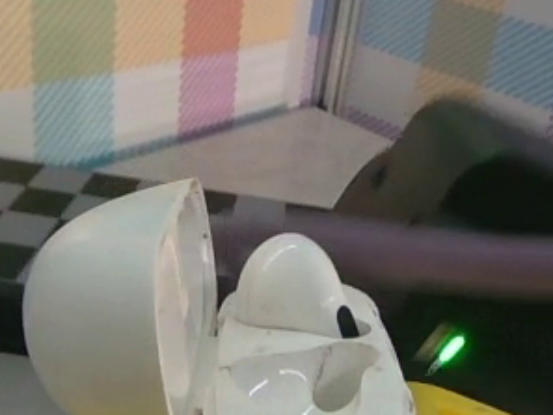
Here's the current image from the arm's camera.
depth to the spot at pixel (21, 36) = 0.63 m
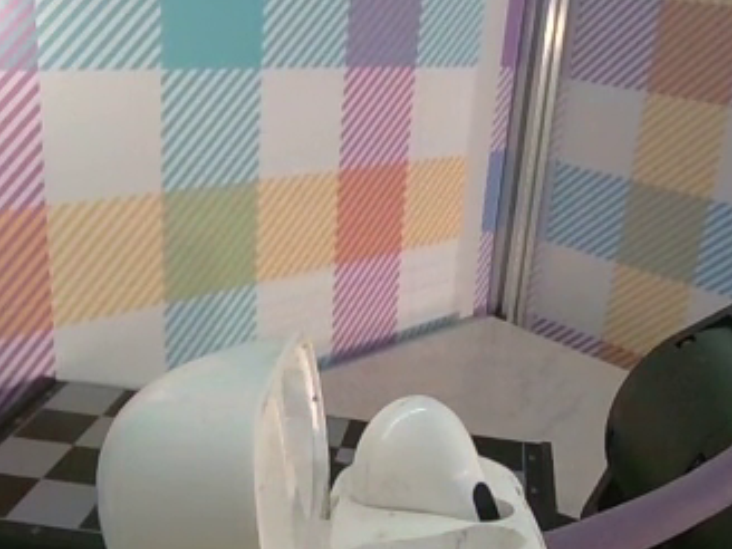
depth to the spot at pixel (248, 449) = 0.06 m
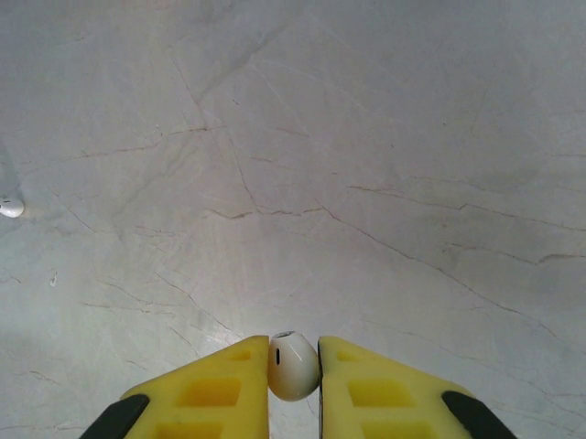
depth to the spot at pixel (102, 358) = 0.23 m
